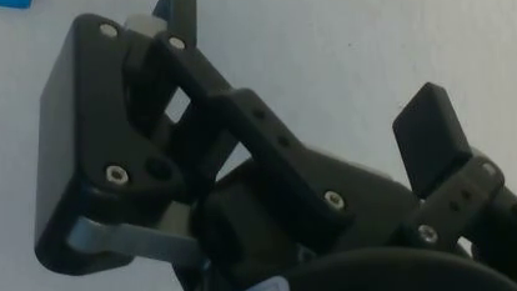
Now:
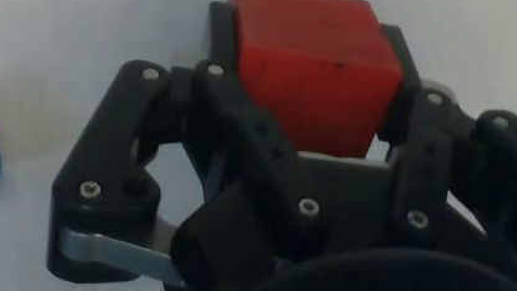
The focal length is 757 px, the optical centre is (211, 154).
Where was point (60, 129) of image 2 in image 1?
out of view
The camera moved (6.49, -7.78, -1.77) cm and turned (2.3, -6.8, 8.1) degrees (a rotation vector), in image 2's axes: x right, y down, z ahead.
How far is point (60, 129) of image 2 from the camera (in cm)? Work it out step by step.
Match in image 1: out of view, so can't triangulate
Depth by eye: about 41.3 cm
